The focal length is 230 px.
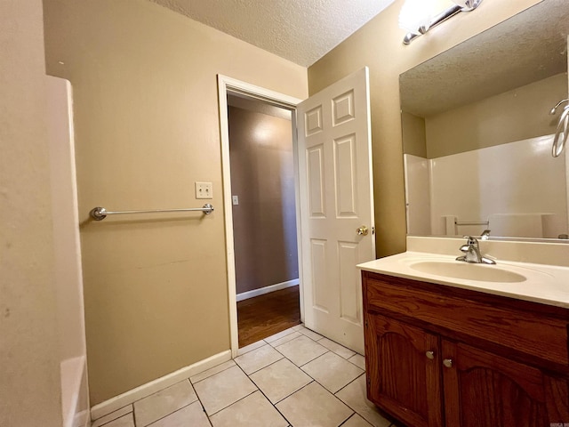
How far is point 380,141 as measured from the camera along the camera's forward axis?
1.57m

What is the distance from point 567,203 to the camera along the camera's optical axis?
95 centimetres

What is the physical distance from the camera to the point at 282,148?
3.04 m

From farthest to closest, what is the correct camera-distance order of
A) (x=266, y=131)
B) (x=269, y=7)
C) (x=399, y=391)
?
1. (x=266, y=131)
2. (x=269, y=7)
3. (x=399, y=391)

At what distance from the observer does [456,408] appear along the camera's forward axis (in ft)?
2.64

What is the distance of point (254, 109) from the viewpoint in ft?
8.79

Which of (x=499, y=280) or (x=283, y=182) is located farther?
(x=283, y=182)

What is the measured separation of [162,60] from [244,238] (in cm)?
186

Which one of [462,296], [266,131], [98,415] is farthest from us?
[266,131]

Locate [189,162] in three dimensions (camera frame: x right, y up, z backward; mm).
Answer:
(-600, 324, -1439)

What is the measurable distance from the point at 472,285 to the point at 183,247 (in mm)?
1419

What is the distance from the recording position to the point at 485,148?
1155 mm

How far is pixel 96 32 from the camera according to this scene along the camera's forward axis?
1.19 m

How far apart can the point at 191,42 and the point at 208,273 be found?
1.51 metres

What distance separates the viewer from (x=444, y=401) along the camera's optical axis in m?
0.84

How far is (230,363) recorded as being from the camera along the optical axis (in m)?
1.52

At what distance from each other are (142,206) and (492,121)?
1.90 m

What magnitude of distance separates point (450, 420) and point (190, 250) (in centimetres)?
144

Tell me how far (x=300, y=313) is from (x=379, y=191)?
1266mm

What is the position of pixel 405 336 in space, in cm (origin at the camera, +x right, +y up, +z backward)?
(51, -51, -95)

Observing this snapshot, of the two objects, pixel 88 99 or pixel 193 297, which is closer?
pixel 88 99

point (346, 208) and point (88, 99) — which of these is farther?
point (346, 208)

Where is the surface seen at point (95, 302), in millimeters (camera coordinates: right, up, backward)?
(-968, -453, -1164)
